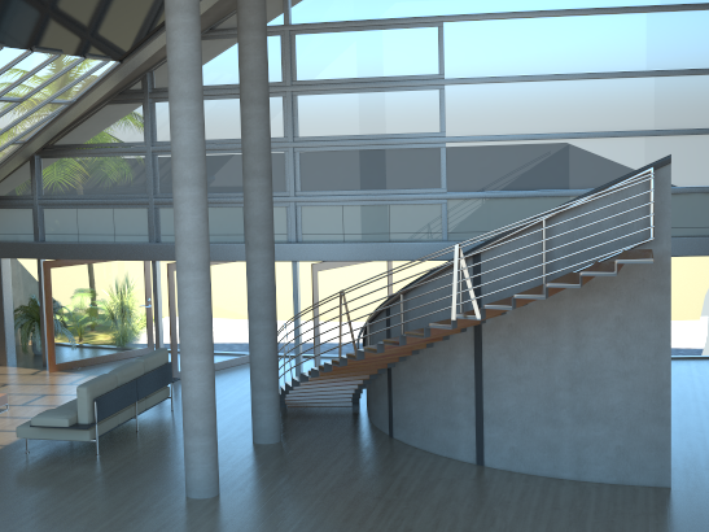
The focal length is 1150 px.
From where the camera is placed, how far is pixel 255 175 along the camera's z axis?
14581mm

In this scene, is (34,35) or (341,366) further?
(34,35)

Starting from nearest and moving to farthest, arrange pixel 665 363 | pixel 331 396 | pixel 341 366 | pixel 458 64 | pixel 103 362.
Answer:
1. pixel 665 363
2. pixel 341 366
3. pixel 331 396
4. pixel 458 64
5. pixel 103 362

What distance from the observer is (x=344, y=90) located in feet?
59.9

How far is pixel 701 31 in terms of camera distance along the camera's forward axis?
17.6m

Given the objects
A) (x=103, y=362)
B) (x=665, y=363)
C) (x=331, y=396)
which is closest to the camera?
(x=665, y=363)

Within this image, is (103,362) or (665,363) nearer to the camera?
(665,363)

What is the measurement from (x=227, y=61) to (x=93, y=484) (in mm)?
8033

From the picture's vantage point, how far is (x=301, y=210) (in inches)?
735

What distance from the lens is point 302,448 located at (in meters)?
14.7

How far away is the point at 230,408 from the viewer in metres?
17.0

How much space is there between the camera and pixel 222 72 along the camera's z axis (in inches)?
738

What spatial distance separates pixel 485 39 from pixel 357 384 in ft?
19.5

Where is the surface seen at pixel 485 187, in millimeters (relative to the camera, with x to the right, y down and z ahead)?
(2043, -1228, 18094)

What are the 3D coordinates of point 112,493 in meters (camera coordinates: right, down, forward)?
(-2.75, 2.59, 12.97)

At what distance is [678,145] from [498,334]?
6040 millimetres

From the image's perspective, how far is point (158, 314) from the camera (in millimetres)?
19556

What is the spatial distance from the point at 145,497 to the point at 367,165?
7408 millimetres

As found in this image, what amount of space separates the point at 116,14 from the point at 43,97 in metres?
2.49

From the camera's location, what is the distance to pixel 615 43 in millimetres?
17655

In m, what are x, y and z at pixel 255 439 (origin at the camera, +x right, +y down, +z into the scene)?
(-1.29, 2.26, 15.01)

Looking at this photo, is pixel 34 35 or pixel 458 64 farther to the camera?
pixel 458 64

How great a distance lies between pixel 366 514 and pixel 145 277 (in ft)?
34.1
